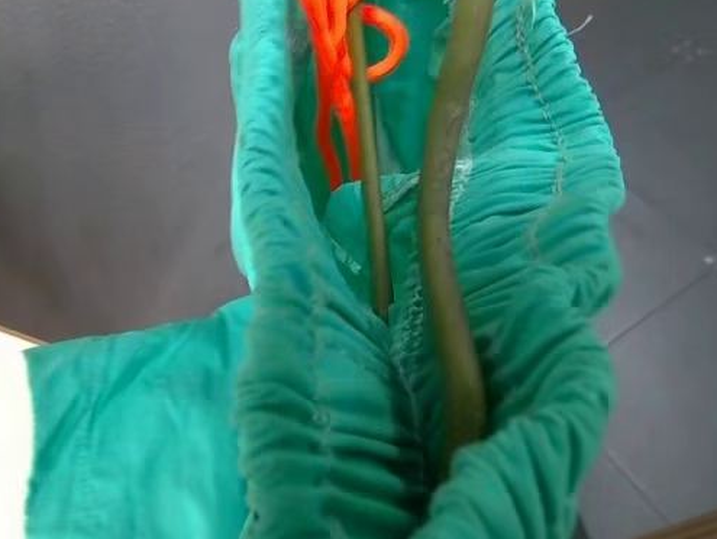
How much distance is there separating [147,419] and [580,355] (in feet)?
0.303

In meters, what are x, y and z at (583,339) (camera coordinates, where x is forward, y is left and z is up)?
(0.079, -0.030, -0.010)

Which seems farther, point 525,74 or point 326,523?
point 525,74

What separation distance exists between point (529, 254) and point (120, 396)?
0.095 meters

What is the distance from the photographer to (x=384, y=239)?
105 mm

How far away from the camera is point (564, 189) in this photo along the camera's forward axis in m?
0.100

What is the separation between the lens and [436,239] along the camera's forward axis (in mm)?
94

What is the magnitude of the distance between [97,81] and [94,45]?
0.043m

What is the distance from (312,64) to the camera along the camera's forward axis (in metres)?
0.129

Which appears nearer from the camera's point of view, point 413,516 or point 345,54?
point 413,516

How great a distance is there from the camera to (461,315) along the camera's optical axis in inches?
3.47

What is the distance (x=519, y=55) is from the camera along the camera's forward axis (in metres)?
0.113

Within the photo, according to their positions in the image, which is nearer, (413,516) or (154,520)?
(413,516)

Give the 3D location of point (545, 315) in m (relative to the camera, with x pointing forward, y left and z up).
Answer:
(0.084, -0.027, -0.007)

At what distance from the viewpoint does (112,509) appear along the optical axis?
11.4cm

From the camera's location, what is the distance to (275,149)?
0.310 ft

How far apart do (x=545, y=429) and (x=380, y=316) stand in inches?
1.39
